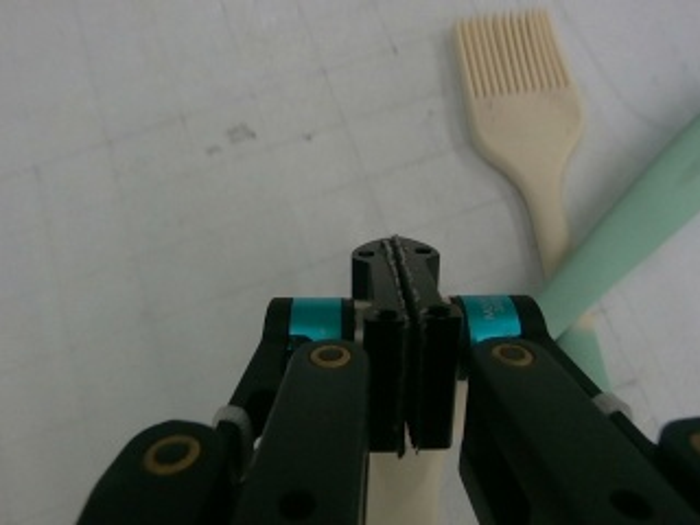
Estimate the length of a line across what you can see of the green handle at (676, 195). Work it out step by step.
True size ≈ 1.7 cm
Edges: (647, 166), (695, 214)
Apparent size = √((695 - 647)² + (214 - 166)²) = 68 px
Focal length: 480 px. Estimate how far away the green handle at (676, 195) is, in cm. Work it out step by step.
Distance = focal length · true size / apparent size = 480 · 1.7 / 68 = 12.0 cm
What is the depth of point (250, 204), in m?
0.140
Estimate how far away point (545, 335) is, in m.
0.074
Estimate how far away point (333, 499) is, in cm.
4.5
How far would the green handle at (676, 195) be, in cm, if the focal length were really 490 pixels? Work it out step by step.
Distance = focal length · true size / apparent size = 490 · 1.7 / 68 = 12.2 cm
